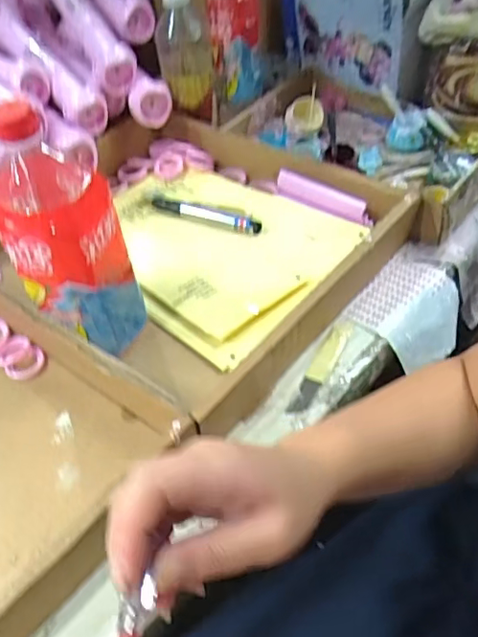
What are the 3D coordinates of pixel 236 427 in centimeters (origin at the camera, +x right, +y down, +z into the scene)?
(-0.2, 9.4, 46.2)

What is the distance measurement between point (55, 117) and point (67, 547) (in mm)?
506

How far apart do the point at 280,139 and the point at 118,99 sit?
20.2cm

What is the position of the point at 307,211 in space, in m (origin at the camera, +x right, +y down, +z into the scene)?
(0.075, -0.116, 0.644)

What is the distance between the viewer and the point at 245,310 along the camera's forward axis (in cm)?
55.1

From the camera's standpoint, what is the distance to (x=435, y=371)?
15.63 inches

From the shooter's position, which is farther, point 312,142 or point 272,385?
point 312,142

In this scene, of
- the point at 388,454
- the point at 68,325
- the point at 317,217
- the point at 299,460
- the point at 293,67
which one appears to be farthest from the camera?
the point at 293,67

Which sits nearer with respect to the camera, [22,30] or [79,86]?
[79,86]

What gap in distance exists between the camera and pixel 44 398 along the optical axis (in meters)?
0.489

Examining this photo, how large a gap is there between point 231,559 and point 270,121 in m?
0.649

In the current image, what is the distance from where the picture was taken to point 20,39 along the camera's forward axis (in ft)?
2.471

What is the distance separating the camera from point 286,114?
0.768m

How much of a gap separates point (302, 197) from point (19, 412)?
0.384m

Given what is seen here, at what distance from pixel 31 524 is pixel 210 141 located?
49.5cm

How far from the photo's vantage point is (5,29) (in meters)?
0.759

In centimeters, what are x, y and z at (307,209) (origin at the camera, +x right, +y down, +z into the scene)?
(7.5, -11.8, 64.6)

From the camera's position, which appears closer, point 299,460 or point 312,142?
point 299,460

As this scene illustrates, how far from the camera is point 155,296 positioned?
1.834 ft

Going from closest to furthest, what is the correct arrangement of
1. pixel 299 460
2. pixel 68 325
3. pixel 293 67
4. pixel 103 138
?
pixel 299 460 → pixel 68 325 → pixel 103 138 → pixel 293 67

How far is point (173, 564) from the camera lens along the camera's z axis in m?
0.212

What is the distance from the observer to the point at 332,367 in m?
0.504
